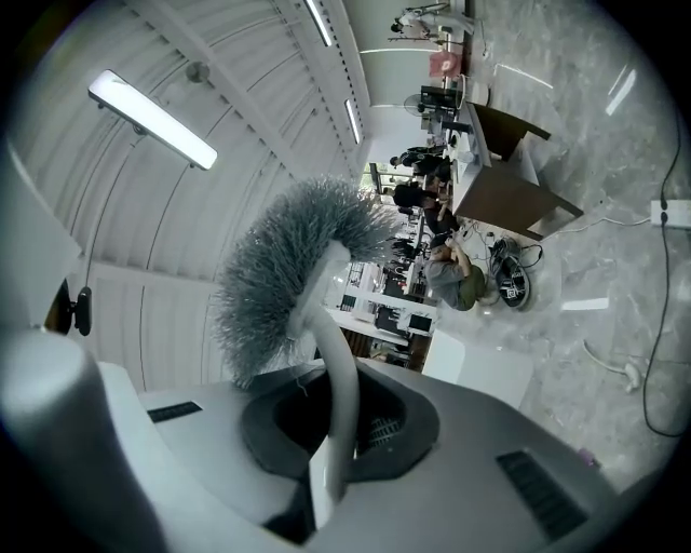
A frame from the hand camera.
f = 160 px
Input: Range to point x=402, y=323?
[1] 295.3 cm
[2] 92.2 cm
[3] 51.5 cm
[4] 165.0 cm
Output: [1]
